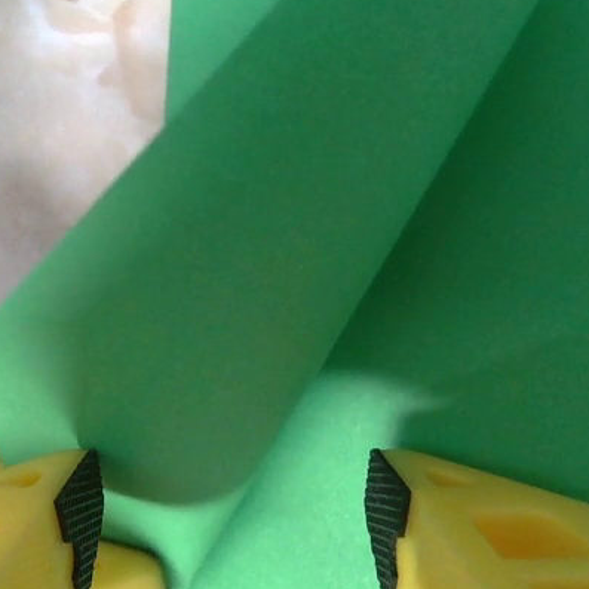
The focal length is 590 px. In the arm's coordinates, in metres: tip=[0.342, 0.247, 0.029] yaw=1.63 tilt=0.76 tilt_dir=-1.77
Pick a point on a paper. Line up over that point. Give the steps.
Paper: at (499, 266)
Spot straight below the gripper: (235, 477)
Error right in the image ≈ 0.030 m
Error up in the image ≈ 0.037 m
Image right, in the arm's axes = (cos(yaw), sin(yaw)) = (cos(1.63), sin(1.63)) = (-0.059, 0.998)
Image up, in the arm's axes = (-sin(yaw), cos(yaw)) = (-0.998, -0.059)
Move = error right * image right + error up * image up = 0.030 * (-0.059, 0.998) + 0.037 * (-0.998, -0.059) = (-0.039, 0.028) m
Goal = tip + move = (0.342, 0.247) + (-0.039, 0.028) = (0.303, 0.275) m
Distance to move = sqrt((-0.039)^2 + 0.028^2) = 0.048 m
Lined up already (within 0.02 m)? 0.048 >= 0.02, so no
